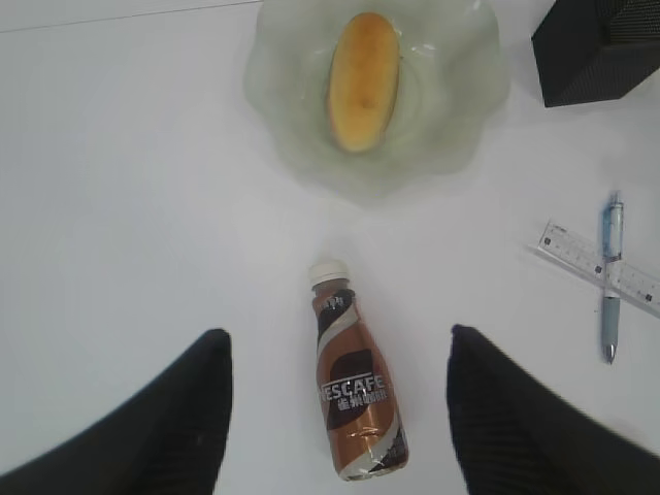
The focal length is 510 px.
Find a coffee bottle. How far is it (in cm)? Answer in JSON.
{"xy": [351, 373], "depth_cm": 38.1}
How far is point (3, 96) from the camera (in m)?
0.480
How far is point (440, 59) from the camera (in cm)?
47.2
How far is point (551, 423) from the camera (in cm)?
7.9
